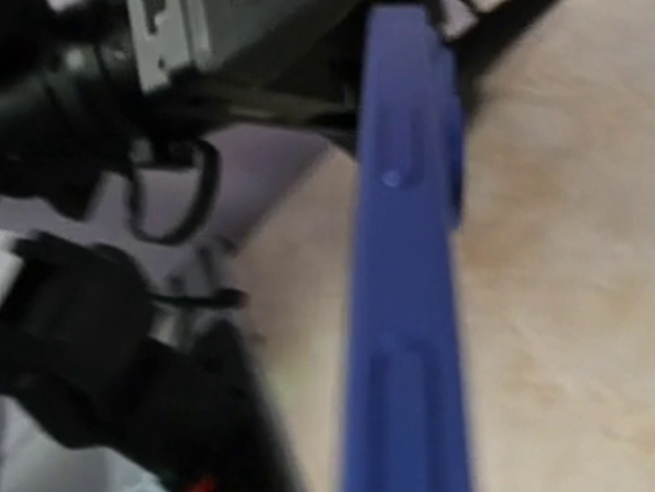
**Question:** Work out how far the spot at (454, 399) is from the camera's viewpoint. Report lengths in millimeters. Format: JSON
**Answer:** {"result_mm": 62}

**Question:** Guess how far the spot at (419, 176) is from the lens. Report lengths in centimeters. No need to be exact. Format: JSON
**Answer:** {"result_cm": 8}

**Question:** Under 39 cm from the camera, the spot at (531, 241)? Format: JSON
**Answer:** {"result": false}

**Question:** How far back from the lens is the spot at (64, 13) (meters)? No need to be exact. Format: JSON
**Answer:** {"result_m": 0.31}

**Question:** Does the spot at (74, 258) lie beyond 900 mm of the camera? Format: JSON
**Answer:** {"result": false}

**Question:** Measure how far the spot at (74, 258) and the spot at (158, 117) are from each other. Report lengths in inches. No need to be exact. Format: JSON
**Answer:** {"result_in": 9}

